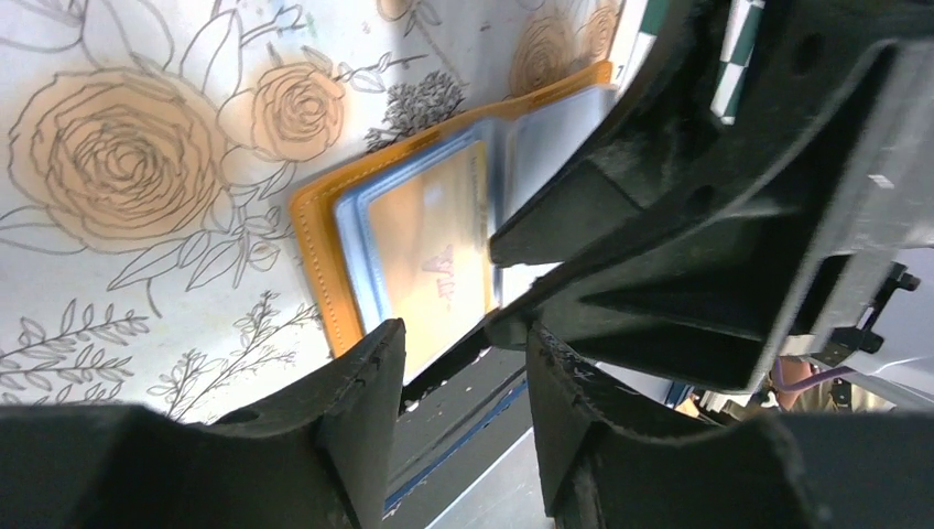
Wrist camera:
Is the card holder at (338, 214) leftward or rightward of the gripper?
Left.
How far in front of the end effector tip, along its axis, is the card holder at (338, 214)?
2.1 cm.
